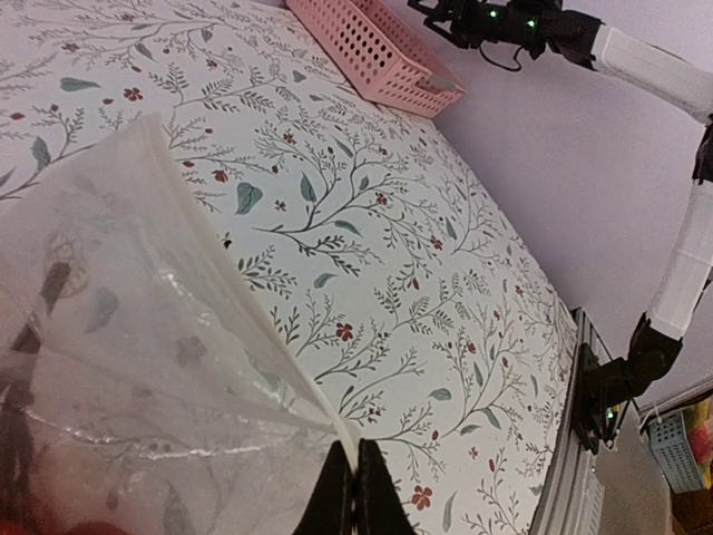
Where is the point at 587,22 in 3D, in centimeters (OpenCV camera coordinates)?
(29.4, -29.9, 34.7)

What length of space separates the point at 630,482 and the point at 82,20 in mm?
904

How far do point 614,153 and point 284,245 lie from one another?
1.813 ft

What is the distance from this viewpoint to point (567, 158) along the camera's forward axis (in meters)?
0.546

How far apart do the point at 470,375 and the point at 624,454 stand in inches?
16.44

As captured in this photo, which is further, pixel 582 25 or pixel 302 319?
pixel 582 25

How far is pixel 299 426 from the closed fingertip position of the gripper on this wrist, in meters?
0.108

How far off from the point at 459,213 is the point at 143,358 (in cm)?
40.5

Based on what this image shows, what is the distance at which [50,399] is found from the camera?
0.120 m

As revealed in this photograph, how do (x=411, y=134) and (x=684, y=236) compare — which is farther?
(x=411, y=134)

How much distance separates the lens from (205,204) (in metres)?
0.231

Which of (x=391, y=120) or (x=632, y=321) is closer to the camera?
(x=391, y=120)

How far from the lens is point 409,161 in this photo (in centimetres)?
45.9

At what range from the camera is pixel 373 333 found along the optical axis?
264mm

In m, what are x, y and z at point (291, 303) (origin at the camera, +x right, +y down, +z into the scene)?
(-0.038, 0.026, 0.233)

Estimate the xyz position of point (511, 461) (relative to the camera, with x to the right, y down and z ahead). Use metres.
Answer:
(0.139, 0.174, 0.280)

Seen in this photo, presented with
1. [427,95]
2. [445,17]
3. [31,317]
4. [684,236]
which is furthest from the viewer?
[427,95]

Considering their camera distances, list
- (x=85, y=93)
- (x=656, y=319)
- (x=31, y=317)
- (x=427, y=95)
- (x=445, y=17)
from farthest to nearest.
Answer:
(x=427, y=95)
(x=445, y=17)
(x=656, y=319)
(x=85, y=93)
(x=31, y=317)

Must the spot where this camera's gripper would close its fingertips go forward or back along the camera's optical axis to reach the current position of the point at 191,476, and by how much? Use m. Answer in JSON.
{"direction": "forward", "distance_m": 0.049}

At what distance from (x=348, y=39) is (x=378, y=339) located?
1.387 feet

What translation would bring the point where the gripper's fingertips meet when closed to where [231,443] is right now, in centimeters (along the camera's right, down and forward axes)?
(-5.9, 3.6, 7.0)

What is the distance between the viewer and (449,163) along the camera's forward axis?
0.546 metres

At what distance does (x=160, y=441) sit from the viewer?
0.469ft

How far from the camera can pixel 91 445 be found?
12.2 centimetres

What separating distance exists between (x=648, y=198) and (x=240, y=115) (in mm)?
608

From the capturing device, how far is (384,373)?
0.249 m

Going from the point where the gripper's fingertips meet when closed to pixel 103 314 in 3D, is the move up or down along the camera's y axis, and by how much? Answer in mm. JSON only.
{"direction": "up", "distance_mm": 26}
